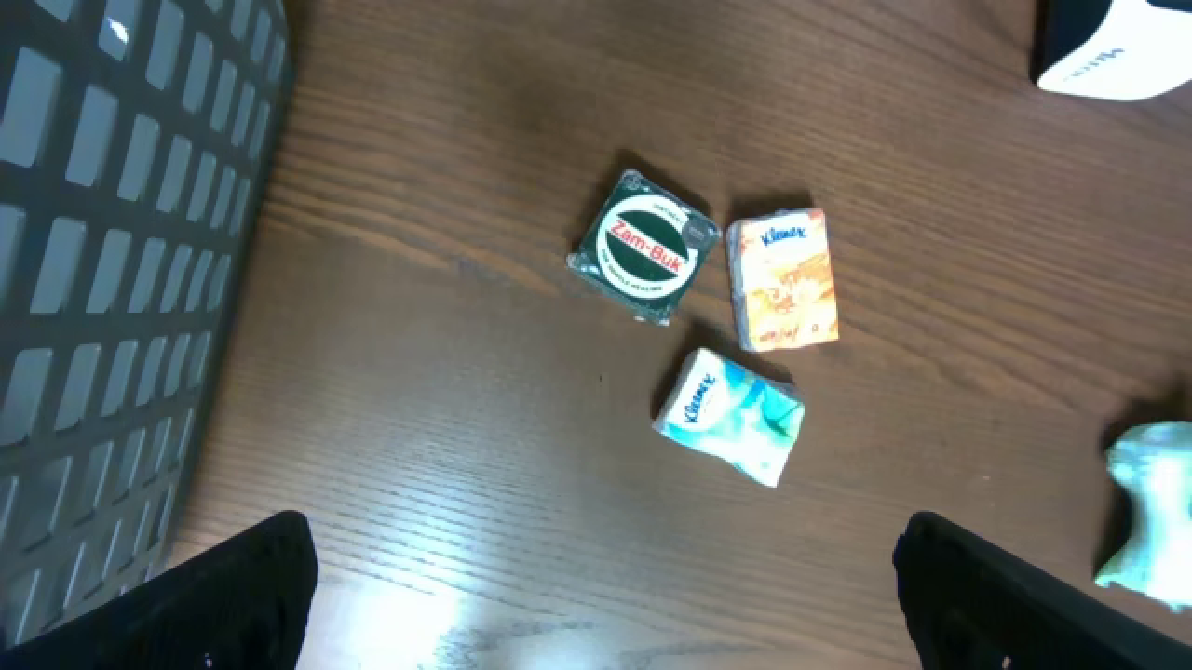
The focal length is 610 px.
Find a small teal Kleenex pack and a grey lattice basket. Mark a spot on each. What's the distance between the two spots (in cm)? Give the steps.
Small teal Kleenex pack: pixel (731, 415), depth ≈ 32.2 cm
Grey lattice basket: pixel (146, 80), depth ≈ 17.8 cm
Offset in the image plane ≈ 23.7 cm
Depth offset = 32.2 − 17.8 = 14.4 cm
Distance = √(offset in the image plane² + depth offset²) = √(23.7² + 14.4²) = 27.7 cm
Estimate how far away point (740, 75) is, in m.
0.35
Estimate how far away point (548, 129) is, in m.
0.34
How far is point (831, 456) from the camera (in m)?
0.37
